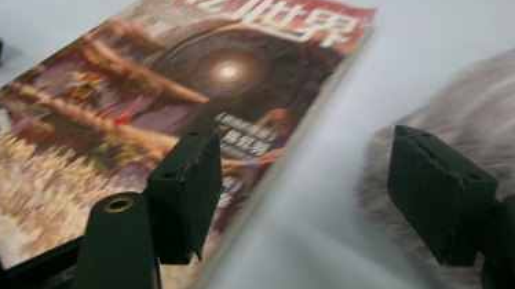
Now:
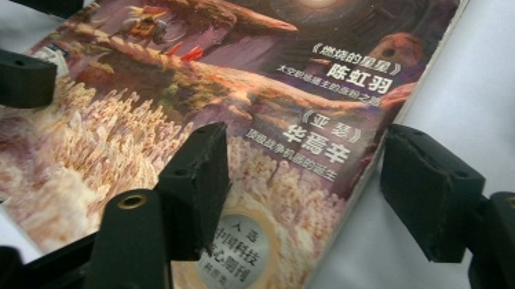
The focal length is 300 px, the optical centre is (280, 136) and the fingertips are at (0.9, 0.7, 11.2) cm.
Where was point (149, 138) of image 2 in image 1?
[79, 189]
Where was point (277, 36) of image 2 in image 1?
[192, 106]
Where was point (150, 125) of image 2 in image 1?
[82, 178]
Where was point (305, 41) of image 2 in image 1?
[211, 111]
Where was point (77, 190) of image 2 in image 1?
[12, 234]
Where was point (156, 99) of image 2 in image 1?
[89, 156]
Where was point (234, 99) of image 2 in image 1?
[152, 157]
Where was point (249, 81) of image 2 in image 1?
[166, 143]
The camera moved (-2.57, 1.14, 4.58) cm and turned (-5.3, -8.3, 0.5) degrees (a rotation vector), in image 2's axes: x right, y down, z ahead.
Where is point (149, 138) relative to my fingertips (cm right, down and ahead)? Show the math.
Match in image 1: (79, 189)
Lens distortion: small
Without the rotation = (79, 189) rotated by (5.3, 8.3, -0.5) degrees = (139, 159)
Parallax in y = 159 - 138 = 21 px
Pixels from centre = 159 - 136 = 23 px
Depth = (focal length × move down - pixels from centre × move ahead) / parallax = (300 × 1.14 - 23 × 4.58) / 21 = (342 - 105.34) / 21 = 236.66 / 21 = 11.3 cm
Right of the camera = (x - centre x) × depth / focal length = (149 - 280) × 11.3 / 300 = -4.9 cm
Down from the camera = (y - centre y) × depth / focal length = (138 - 136) × 11.3 / 300 = 0.1 cm
From the fingertips = (right, down, depth) - fingertips = (-4.9, 0.1, 11.3) - (0.9, 0.7, 11.2) = (-5.8, -0.6, 0.1) cm
Between the fingers? no
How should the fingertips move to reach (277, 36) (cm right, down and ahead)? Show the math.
Match in image 1: (192, 106)
Lens distortion: small
Without the rotation = (192, 106) rotated by (5.3, 8.3, -0.5) degrees = (236, 80)
Parallax in y = 80 - 36 = 44 px
Pixels from centre = 80 - 136 = -56 px
Depth = (focal length × move down - pixels from centre × move ahead) / parallax = (300 × 1.14 - (-56) × 4.58) / 44 = (342 - (-256.48)) / 44 = 598.48 / 44 = 13.6 cm
Right of the camera = (x - centre x) × depth / focal length = (277 - 280) × 13.6 / 300 = -0.1 cm
Down from the camera = (y - centre y) × depth / focal length = (36 - 136) × 13.6 / 300 = -4.5 cm
From the fingertips = (right, down, depth) - fingertips = (-0.1, -4.5, 13.6) - (0.9, 0.7, 11.2) = (-1.0, -5.2, 2.4) cm
Between the fingers? no
